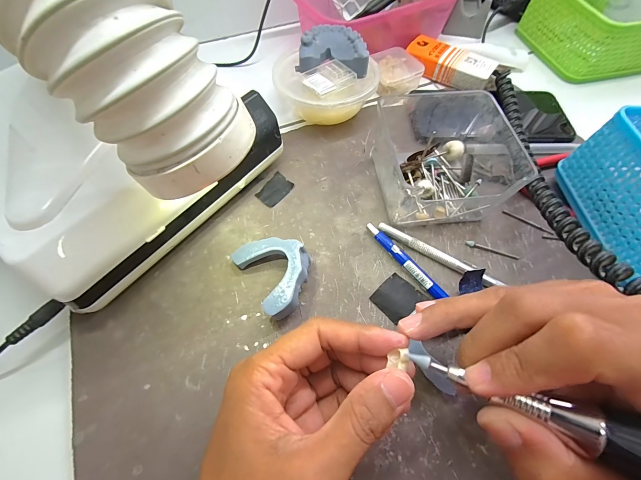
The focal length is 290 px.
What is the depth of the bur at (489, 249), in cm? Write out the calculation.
Opposite edges: (465, 242), (517, 260)
Actual size ≈ 4.5 cm
Size in pixels = √((517 − 465)² + (260 − 242)²) = 55 px
Distance = focal length × actual size ÷ size in pixels = 290 × 4.5 ÷ 55 = 23.7 cm
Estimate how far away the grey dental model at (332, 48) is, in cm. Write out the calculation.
Opposite edges: (298, 51), (368, 51)
Actual size ≈ 6.8 cm
Size in pixels = 368 − 298 = 70 px
Distance = focal length × actual size ÷ size in pixels = 290 × 6.8 ÷ 70 = 28.2 cm
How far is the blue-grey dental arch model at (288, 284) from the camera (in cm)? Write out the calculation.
Opposite edges: (245, 243), (289, 314)
Actual size ≈ 6.2 cm
Size in pixels = √((289 − 245)² + (314 − 243)²) = 84 px
Distance = focal length × actual size ÷ size in pixels = 290 × 6.2 ÷ 84 = 21.4 cm
